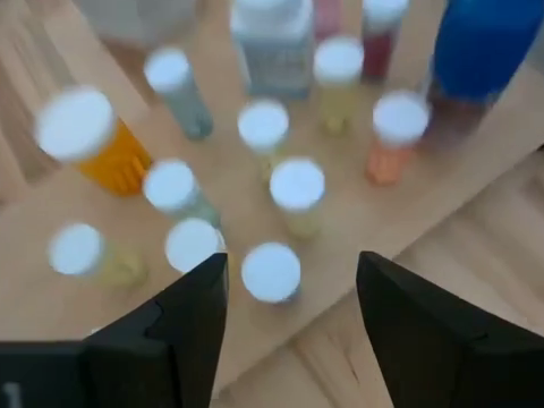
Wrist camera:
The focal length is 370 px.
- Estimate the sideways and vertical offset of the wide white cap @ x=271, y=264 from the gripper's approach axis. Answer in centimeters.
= left 0.5; down 2.9
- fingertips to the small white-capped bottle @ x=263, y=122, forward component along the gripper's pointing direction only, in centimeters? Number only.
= 9.9
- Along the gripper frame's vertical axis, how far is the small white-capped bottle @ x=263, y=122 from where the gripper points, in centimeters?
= up 3.0
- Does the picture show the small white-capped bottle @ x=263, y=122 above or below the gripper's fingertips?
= Above.
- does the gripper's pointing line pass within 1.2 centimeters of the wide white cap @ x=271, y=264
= No.
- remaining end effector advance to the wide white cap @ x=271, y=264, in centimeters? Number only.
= 5.4
